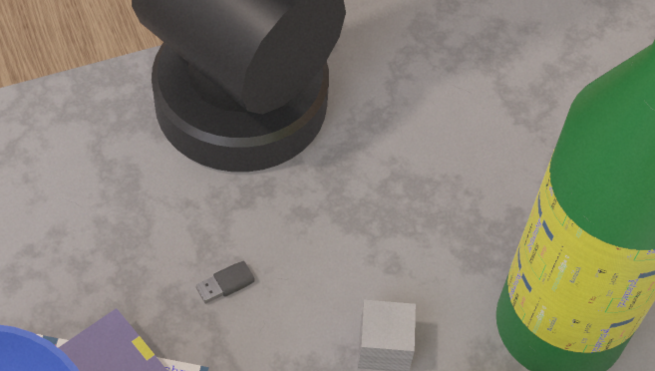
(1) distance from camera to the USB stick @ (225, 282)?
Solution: 672 millimetres
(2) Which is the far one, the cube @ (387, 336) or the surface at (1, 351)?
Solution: the cube @ (387, 336)
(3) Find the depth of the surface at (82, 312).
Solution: 666 millimetres
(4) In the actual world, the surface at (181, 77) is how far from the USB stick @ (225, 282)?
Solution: 135 millimetres
